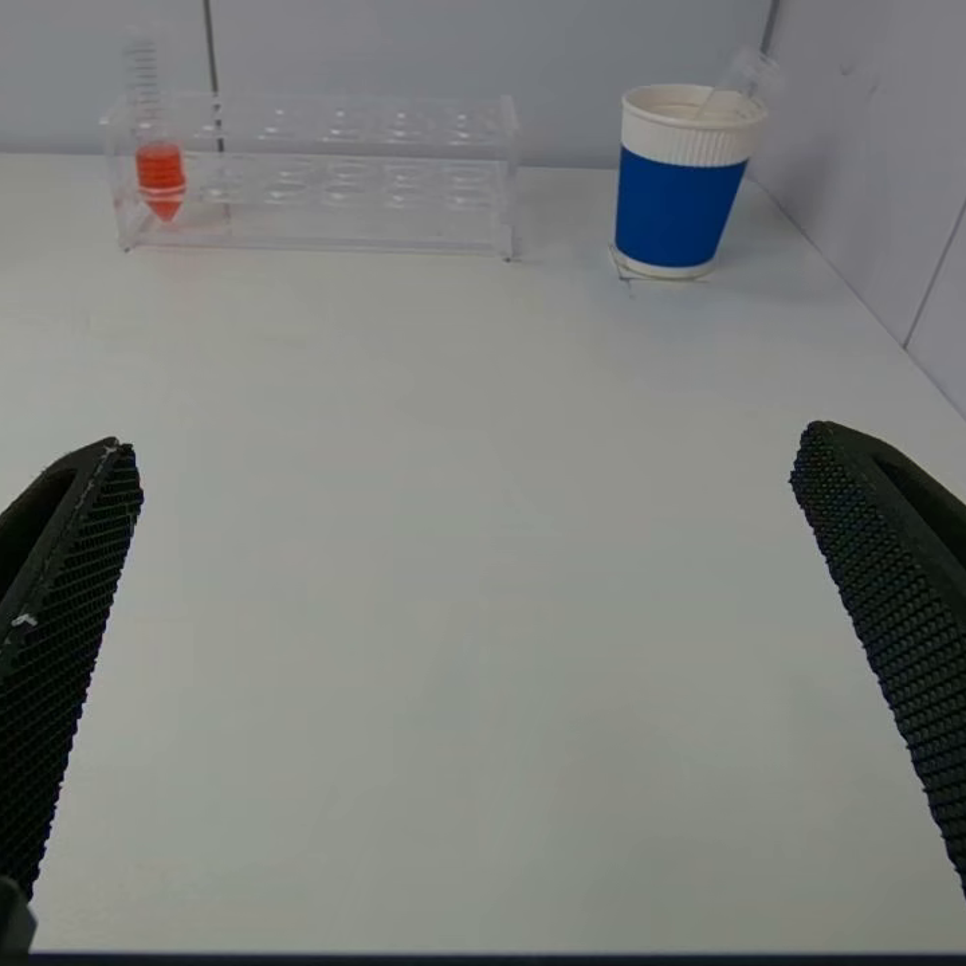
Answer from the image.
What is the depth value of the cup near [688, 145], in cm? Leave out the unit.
45.1
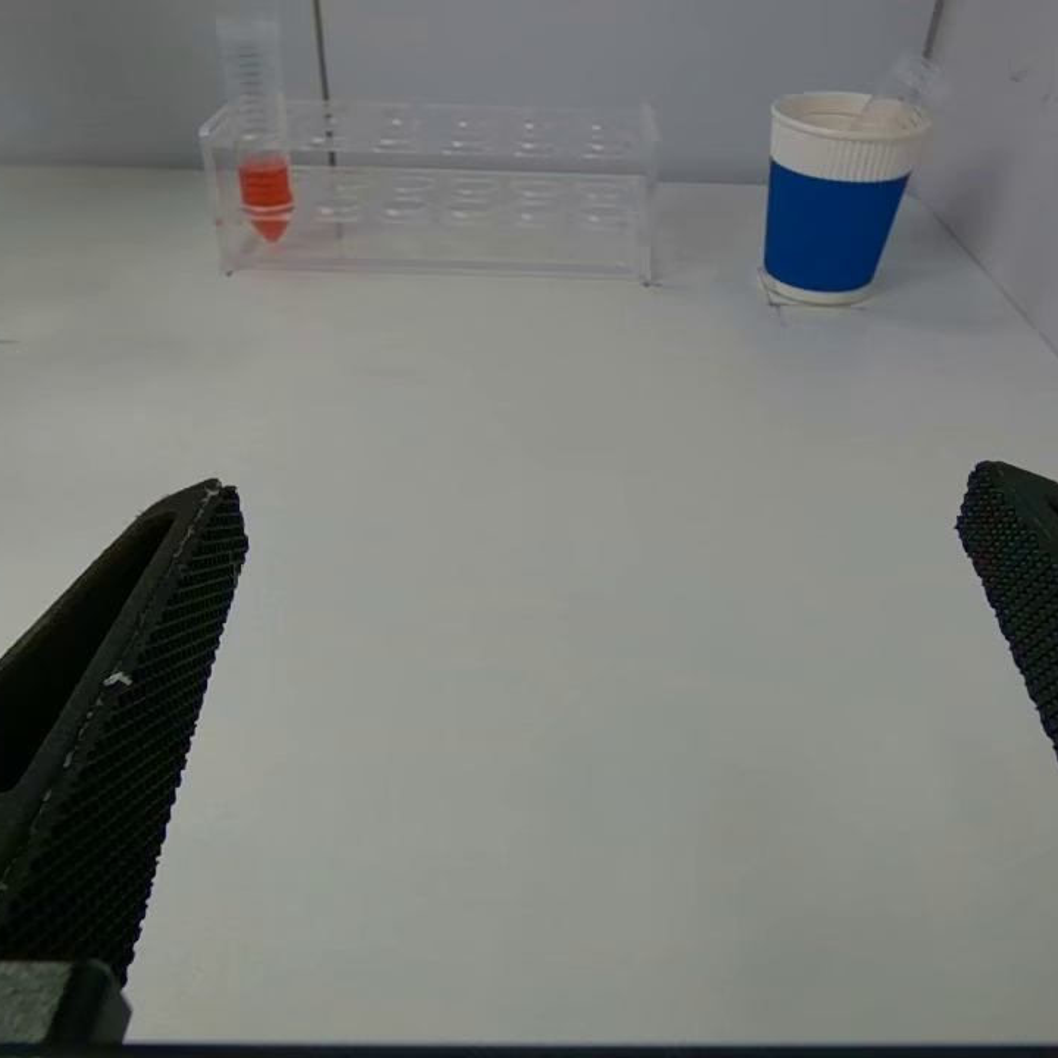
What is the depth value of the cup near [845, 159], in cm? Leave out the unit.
45.1
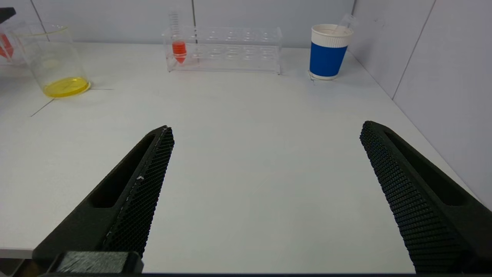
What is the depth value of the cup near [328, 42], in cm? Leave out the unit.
45.2
